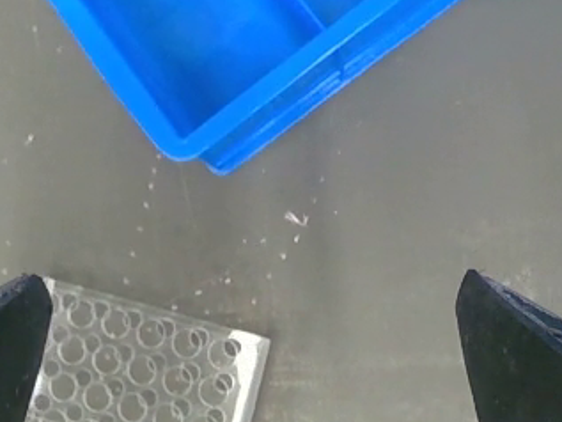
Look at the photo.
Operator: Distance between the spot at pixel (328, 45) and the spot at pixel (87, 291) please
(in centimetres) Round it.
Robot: 19
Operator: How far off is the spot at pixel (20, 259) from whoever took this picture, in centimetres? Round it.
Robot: 39
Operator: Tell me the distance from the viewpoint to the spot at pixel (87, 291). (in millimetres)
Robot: 386
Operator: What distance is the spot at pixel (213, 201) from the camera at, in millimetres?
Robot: 383
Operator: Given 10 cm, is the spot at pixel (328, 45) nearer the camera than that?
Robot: no
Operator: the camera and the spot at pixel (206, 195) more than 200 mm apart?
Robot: yes
